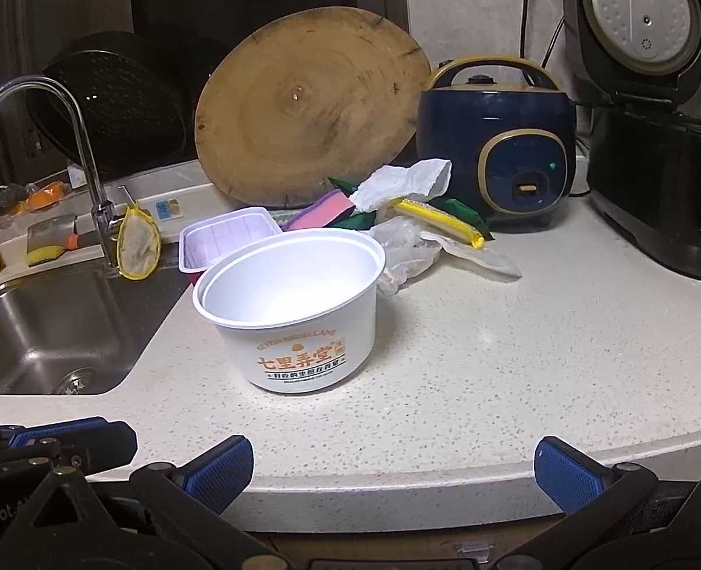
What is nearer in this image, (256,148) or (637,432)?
(637,432)

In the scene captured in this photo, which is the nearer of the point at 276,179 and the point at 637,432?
the point at 637,432

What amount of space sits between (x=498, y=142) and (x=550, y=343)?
0.243 metres

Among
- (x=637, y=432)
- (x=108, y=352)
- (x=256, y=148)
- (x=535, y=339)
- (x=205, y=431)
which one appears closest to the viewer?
(x=637, y=432)

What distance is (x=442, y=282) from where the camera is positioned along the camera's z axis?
0.435 meters

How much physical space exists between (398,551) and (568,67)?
2.425 feet

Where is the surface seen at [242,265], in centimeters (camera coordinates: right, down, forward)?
(-9.3, -1.8, 36.9)

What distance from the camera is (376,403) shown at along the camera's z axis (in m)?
0.295

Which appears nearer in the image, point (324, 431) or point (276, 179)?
point (324, 431)

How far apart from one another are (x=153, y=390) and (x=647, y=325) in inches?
17.48

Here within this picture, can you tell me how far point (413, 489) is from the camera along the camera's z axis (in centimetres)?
22.7

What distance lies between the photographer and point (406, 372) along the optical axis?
0.320 m

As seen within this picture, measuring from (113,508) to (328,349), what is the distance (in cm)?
22.1

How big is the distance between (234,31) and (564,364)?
30.69 inches

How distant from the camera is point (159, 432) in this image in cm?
29.6

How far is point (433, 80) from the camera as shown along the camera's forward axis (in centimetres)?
50.2

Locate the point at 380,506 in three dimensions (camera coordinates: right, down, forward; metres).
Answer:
(0.016, 0.130, 0.233)

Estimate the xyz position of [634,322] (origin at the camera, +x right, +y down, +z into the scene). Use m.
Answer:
(0.256, 0.027, 0.332)

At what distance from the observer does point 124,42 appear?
53.4 cm

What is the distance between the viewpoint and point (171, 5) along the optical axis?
68.2 centimetres

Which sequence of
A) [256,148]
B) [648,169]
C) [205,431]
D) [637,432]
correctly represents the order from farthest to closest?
[256,148]
[648,169]
[205,431]
[637,432]

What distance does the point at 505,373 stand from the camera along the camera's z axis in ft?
0.992

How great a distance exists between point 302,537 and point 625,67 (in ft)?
2.398
